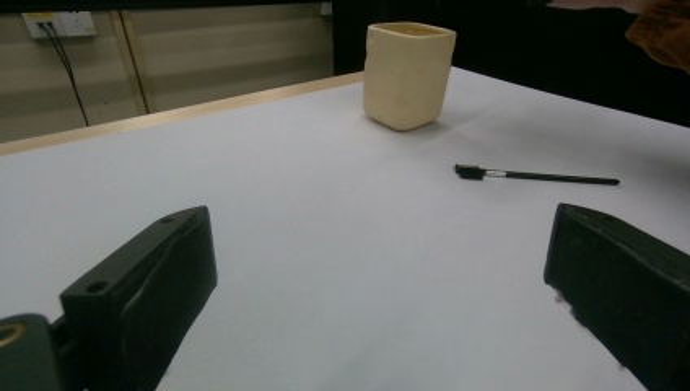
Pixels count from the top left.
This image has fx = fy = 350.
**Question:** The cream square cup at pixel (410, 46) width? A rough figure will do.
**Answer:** I'd say 10 centimetres.

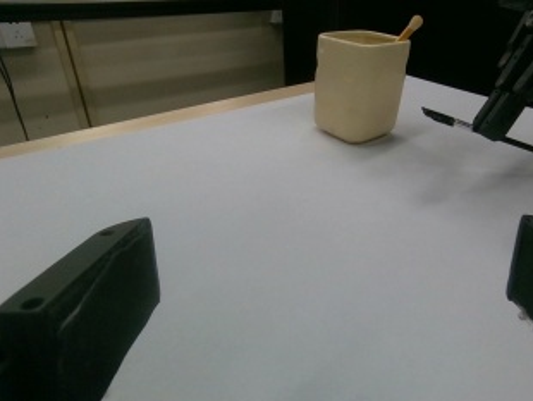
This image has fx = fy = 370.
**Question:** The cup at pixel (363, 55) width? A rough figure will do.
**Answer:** I'd say 10 centimetres.

